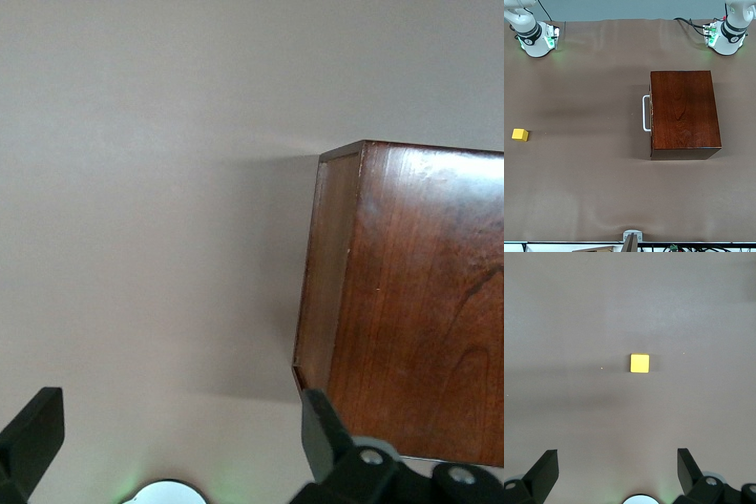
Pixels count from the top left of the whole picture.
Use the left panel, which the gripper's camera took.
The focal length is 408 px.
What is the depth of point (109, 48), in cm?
60.1
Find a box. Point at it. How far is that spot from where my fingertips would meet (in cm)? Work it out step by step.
Where the fingertips would meet: pixel (182, 410), depth ~ 16.4 cm
Box: pixel (424, 305), depth ~ 42.5 cm
Ahead = object depth - fingertip depth = 42.5 - 16.4 = 26.1 cm
Right of the fingertips ~ 23.8 cm
Down from the fingertips ~ -1.1 cm
Total distance = sqrt(ahead**2 + right**2 + down**2) = sqrt(26.1**2 + 23.8**2 + (-1.1)**2) = 35.3 cm
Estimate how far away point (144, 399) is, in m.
0.697
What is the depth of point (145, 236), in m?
0.648
